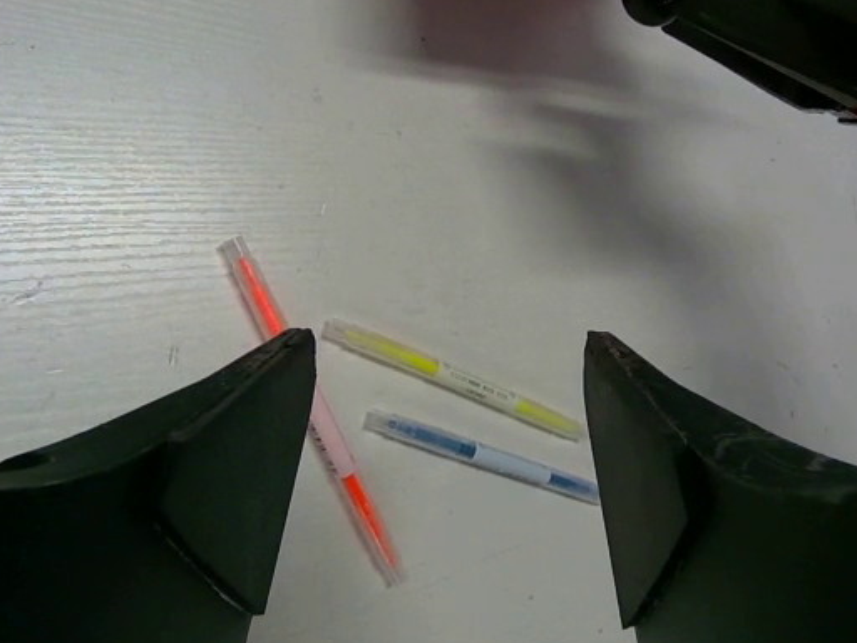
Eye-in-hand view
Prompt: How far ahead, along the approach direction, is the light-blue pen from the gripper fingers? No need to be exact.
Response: 44 mm

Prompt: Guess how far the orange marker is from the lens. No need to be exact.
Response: 250 mm

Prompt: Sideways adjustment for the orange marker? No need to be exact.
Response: left by 79 mm

